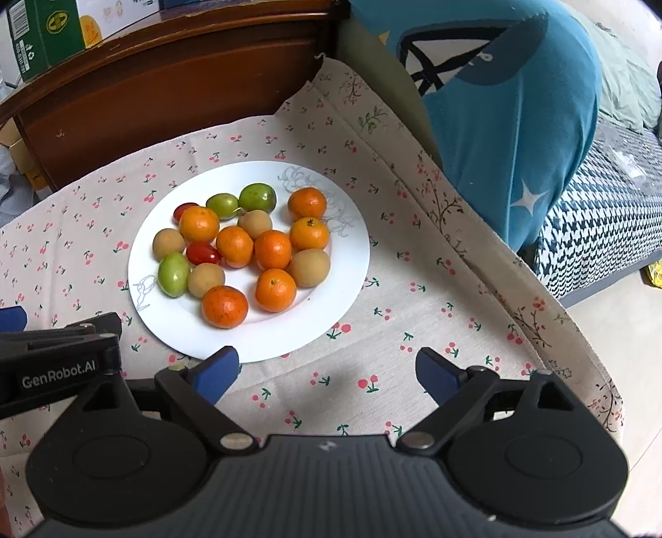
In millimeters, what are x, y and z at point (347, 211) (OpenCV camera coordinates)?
(17, -59, 266)

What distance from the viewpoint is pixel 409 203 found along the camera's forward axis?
0.255 meters

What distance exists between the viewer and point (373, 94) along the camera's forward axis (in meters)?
0.252

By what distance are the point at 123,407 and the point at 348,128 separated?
12.11 inches

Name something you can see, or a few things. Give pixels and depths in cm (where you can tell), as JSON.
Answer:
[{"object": "white plate", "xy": [331, 265], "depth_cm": 24.0}, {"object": "dark wooden cabinet", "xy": [165, 86], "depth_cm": 28.9}, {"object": "houndstooth cover", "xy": [599, 231]}]

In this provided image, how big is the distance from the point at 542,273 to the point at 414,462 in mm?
256

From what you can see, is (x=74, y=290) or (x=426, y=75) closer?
(x=426, y=75)

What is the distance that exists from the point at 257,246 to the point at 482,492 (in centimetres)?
21.0

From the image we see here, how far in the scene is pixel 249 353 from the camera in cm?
19.6

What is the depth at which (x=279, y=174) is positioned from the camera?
29.0 centimetres

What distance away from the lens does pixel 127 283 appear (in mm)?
231

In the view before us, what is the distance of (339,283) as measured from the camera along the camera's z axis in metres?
0.229

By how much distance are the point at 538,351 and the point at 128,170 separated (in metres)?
0.462

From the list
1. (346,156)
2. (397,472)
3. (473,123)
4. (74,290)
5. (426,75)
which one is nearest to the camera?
(397,472)

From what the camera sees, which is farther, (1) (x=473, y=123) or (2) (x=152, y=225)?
(2) (x=152, y=225)

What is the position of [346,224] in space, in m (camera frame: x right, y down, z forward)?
(0.016, -0.045, 0.259)

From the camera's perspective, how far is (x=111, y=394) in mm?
70

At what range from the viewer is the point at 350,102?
0.282 metres
